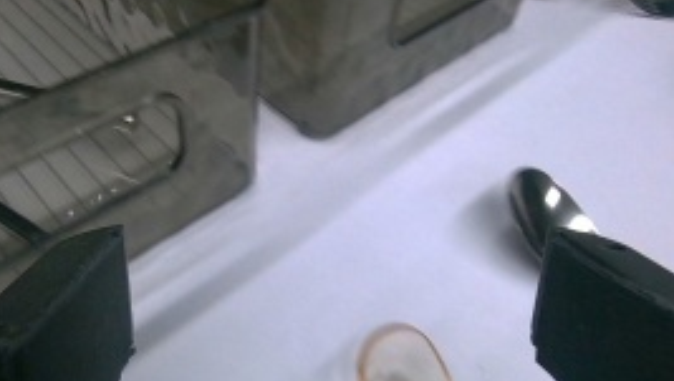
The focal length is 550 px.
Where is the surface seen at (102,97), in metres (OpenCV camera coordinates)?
(-0.058, -0.023, 0.131)

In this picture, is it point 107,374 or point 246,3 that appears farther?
point 246,3

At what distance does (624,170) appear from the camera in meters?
0.244

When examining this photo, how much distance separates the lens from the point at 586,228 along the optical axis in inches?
7.99

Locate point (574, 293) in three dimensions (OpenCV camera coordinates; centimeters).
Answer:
(3.6, 1.6, 8.7)

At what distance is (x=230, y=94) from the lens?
167 mm

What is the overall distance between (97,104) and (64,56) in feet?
0.460

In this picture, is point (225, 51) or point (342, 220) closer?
point (225, 51)

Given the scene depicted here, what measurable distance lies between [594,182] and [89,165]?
0.204 metres

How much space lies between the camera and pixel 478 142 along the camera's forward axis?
9.60 inches

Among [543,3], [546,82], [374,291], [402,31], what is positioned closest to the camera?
[374,291]

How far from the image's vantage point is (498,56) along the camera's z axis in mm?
288

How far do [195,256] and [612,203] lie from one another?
165 millimetres

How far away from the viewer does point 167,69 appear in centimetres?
14.2

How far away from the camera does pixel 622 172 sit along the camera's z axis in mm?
242

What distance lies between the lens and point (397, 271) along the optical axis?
0.194 meters

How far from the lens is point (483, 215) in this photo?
8.53 inches

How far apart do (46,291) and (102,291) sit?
1.1 centimetres

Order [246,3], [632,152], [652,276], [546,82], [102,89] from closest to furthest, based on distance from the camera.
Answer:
1. [652,276]
2. [102,89]
3. [246,3]
4. [632,152]
5. [546,82]

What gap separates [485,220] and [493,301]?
0.036 metres

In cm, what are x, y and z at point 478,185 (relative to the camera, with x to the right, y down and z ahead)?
(5.6, -0.2, 22.7)

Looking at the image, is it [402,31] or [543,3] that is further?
[543,3]

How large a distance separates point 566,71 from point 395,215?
0.136 metres
